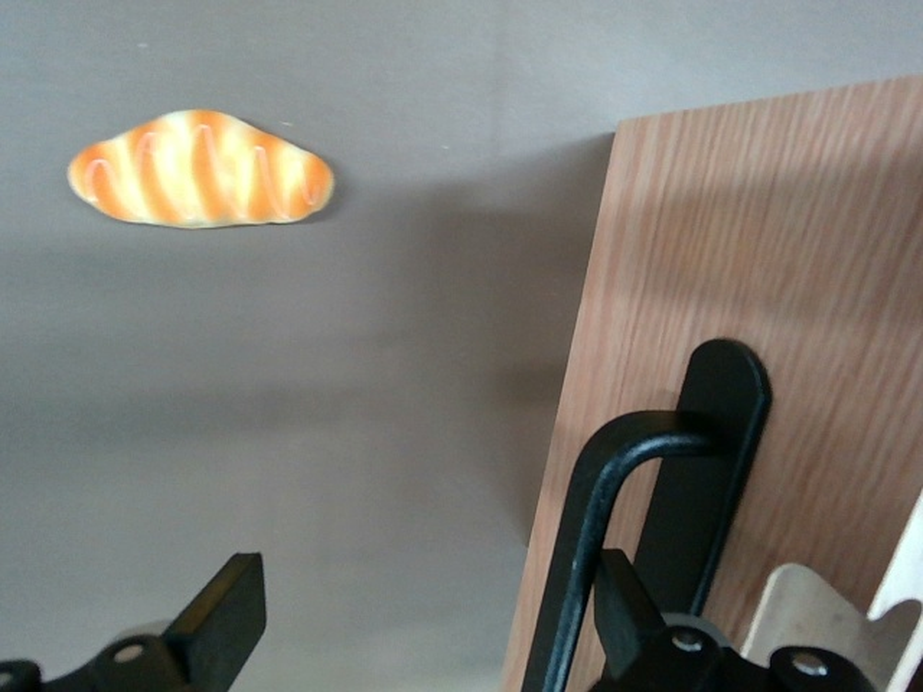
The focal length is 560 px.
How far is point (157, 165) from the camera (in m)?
0.291
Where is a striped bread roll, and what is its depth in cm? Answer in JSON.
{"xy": [199, 167], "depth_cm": 29.5}
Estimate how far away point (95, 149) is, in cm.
29.1
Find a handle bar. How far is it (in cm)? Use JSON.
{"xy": [583, 547], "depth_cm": 16.0}
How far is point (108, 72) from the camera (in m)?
0.303
